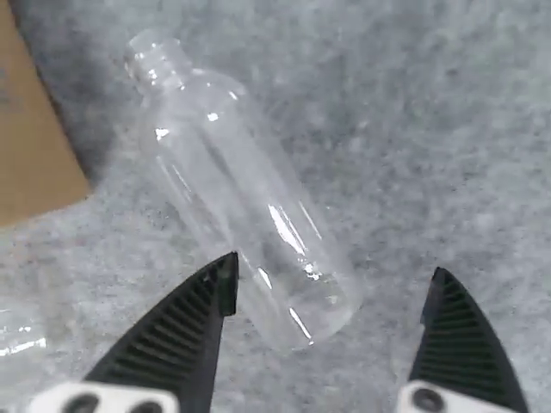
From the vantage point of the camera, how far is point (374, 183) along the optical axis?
0.150 meters

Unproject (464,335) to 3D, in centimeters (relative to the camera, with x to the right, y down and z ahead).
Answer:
(4.3, 3.1, 9.3)

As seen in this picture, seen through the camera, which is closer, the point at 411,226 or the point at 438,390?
the point at 438,390

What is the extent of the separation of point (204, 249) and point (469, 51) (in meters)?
0.124

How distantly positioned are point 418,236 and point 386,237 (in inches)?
0.51

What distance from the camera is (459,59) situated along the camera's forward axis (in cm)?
14.0

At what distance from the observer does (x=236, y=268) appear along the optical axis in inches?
4.94

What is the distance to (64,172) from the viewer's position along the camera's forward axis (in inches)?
5.68

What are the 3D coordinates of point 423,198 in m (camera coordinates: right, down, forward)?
(0.055, -0.003, 0.151)

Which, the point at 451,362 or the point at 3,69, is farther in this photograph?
the point at 3,69

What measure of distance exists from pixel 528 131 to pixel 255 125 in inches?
4.00

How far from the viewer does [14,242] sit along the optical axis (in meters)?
0.161

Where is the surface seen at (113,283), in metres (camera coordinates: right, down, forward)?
(-0.071, 0.032, 0.163)

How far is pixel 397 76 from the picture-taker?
0.141m

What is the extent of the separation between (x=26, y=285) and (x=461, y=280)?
18.2 cm

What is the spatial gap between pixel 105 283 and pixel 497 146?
6.48 inches

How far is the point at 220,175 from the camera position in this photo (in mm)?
151

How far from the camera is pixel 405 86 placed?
0.142m

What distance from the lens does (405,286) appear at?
0.160 metres

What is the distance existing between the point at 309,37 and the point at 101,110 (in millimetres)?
82

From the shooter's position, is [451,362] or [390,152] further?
[390,152]
